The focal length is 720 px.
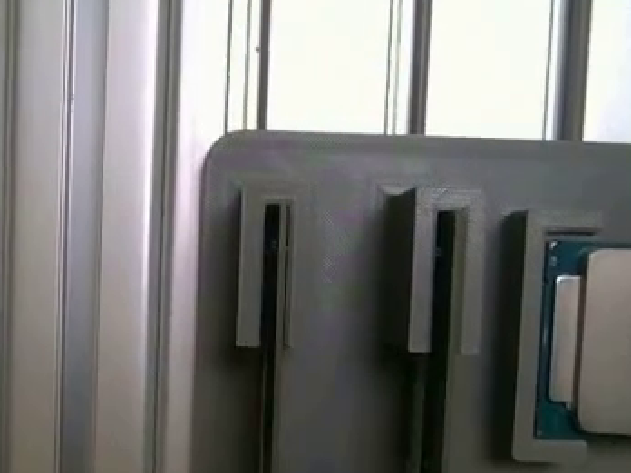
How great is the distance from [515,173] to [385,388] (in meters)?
0.061

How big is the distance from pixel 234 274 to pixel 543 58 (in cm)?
9.4

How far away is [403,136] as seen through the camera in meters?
0.180

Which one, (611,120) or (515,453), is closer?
(515,453)

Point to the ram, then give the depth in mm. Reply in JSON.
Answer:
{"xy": [272, 348], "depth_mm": 152}

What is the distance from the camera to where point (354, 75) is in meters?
0.187

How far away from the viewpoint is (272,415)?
0.158m

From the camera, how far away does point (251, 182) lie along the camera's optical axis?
6.88 inches

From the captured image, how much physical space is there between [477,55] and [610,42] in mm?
33

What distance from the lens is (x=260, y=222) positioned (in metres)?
0.156

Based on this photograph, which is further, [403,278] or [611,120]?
[611,120]

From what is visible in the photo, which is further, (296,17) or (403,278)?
(296,17)

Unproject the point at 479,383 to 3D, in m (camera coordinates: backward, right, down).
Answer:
(-0.177, 0.040, 0.036)

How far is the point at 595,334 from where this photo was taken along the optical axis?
0.549 feet

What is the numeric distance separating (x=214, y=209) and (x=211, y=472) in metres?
0.066

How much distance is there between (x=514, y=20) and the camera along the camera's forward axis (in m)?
0.193

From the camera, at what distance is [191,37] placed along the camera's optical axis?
0.183 metres

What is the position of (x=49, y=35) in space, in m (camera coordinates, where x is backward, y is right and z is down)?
(-0.180, -0.067, -0.051)
